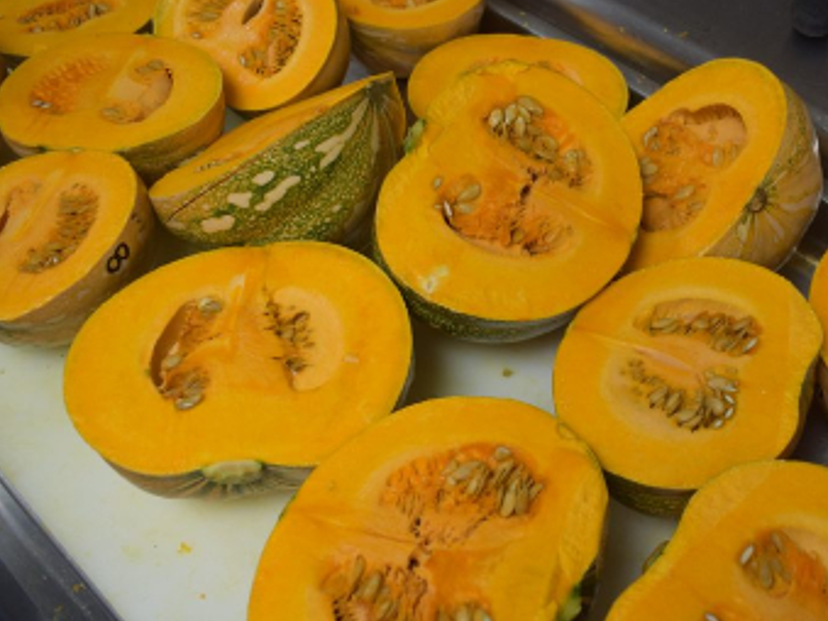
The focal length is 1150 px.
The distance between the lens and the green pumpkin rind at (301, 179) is 0.63 m.
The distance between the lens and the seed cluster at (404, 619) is 0.51 m.
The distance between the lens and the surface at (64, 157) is 0.66 m.
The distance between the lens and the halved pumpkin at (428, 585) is 0.51 m.
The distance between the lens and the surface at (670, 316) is 0.59 m.
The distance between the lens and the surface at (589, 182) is 0.63 m.
